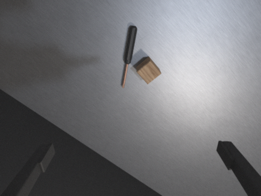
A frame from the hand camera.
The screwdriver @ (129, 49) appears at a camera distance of 36 centimetres.
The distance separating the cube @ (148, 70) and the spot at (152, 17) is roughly 10 centimetres.
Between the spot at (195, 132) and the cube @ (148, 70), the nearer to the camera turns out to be the cube @ (148, 70).
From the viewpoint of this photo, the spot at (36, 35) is 36 centimetres away.
